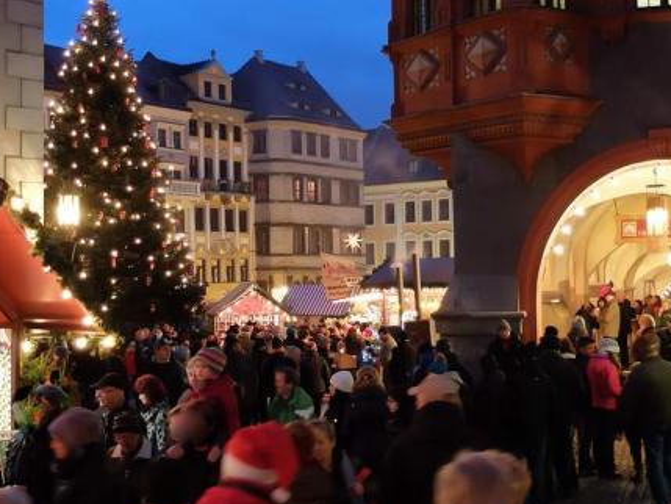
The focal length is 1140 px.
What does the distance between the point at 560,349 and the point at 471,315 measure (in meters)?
4.23

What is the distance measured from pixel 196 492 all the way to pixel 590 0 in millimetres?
14912

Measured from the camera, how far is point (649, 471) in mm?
11342

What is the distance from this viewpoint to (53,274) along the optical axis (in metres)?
11.1

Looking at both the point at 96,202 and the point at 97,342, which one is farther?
the point at 96,202

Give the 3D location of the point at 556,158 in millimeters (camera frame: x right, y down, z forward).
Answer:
(3712, -1566, 19088)

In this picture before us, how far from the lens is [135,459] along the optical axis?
7069mm

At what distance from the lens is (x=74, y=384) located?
43.5ft

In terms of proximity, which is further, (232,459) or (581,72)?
(581,72)

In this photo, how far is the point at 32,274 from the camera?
10.9 meters

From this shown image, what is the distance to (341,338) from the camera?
27.5 meters

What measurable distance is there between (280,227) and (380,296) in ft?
120

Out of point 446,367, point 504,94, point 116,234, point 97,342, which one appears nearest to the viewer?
point 446,367

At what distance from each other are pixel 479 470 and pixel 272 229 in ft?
236

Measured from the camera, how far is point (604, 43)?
1878cm

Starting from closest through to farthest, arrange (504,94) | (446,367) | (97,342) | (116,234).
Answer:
(446,367)
(504,94)
(97,342)
(116,234)

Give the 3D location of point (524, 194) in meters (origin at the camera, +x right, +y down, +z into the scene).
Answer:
(3.19, -0.96, 19.12)

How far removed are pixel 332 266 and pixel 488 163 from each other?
15702 mm

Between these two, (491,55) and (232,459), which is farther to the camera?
(491,55)

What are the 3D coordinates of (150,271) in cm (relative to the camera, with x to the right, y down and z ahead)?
(-460, 49, 2852)

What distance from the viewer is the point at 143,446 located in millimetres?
7249

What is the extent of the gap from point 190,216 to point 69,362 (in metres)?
54.8

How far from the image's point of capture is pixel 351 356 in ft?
69.2
